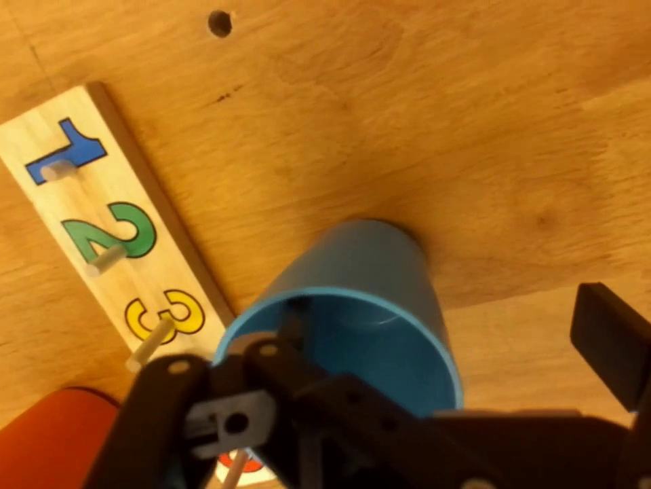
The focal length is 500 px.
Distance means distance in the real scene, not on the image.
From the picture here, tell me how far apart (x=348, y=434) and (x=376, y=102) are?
0.143 m

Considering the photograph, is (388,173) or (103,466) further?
(388,173)

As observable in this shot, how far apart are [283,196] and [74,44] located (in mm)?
103

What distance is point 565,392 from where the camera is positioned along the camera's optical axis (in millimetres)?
232

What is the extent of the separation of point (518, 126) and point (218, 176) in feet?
0.415

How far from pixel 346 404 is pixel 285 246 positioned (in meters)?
0.145

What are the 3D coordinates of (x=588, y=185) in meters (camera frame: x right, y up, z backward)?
(0.104, 0.024, -0.191)

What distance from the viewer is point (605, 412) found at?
0.232 m

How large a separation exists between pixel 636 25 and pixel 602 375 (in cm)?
12.0

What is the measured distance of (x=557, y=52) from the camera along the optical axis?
6.86 inches

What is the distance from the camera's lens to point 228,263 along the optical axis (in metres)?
0.239

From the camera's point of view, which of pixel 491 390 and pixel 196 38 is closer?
pixel 196 38

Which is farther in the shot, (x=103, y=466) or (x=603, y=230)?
(x=603, y=230)

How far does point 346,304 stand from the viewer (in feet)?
0.752

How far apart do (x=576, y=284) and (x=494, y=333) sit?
0.042 meters

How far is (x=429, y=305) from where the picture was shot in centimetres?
14.9

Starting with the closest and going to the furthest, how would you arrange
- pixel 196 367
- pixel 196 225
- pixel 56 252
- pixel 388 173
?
pixel 196 367
pixel 388 173
pixel 196 225
pixel 56 252

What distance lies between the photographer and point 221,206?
0.227 meters

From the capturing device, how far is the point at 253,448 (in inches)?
4.63

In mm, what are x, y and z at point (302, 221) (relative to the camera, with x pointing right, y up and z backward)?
(-10, 10, -222)

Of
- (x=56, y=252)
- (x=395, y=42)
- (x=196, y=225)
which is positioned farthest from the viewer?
(x=56, y=252)

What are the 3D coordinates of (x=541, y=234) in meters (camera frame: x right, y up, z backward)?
(0.091, 0.004, -0.203)

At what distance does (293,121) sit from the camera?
0.204m
